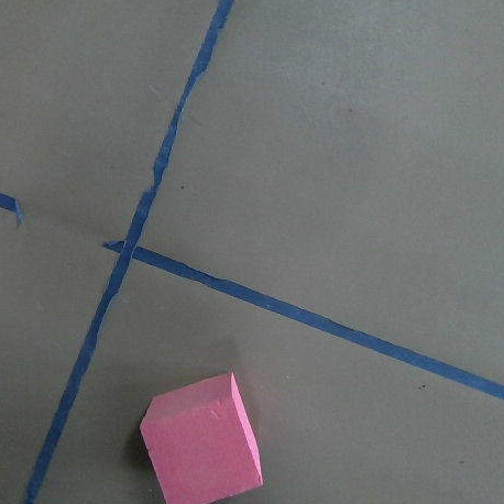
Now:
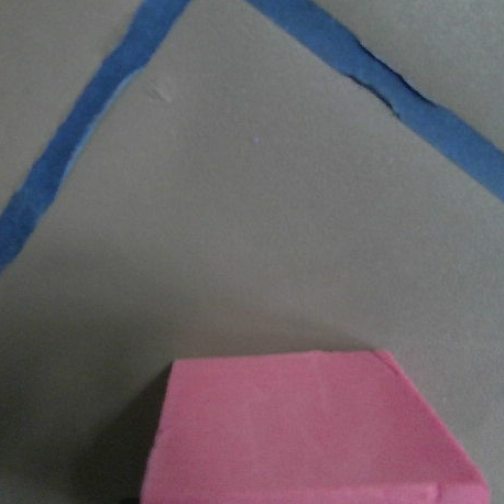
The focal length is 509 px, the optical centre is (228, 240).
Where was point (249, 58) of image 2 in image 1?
[151, 281]
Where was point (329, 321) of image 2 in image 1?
[207, 366]
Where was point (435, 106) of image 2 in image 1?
[220, 279]
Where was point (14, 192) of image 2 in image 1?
[81, 347]
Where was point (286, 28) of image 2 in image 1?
[161, 268]
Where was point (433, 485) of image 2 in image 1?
[218, 402]
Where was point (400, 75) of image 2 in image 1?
[204, 272]
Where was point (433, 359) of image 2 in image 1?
[251, 371]
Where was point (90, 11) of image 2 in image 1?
[95, 280]
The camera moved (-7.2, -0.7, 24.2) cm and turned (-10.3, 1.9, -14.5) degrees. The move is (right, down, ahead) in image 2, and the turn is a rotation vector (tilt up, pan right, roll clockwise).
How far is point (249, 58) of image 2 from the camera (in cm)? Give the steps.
Same point in image 1: (151, 281)
Lens distortion: small
Corrected for the turn = (151, 281) rotated by (10.3, -1.9, 14.5) degrees = (137, 167)
Shift in x = 137 − 249 = -112 px
Pixels from centre = 137 − 228 = -91 px
Depth = (focal length × move right − pixels from centre × move ahead) ÷ shift = (509 × (-7.2) − (-91) × 24.2) ÷ (-112) = (-3664.8 − (-2202.2)) ÷ (-112) = -1462.6 ÷ (-112) = 13.1 cm
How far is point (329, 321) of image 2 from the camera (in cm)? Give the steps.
Same point in image 1: (207, 366)
Lens distortion: small
Corrected for the turn = (207, 366) rotated by (10.3, -1.9, 14.5) degrees = (172, 262)
Shift in x = 172 − 329 = -157 px
Pixels from centre = 172 − 228 = -56 px
Depth = (focal length × move right − pixels from centre × move ahead) ÷ shift = (509 × (-7.2) − (-56) × 24.2) ÷ (-157) = (-3664.8 − (-1355.2)) ÷ (-157) = -2309.6 ÷ (-157) = 14.7 cm
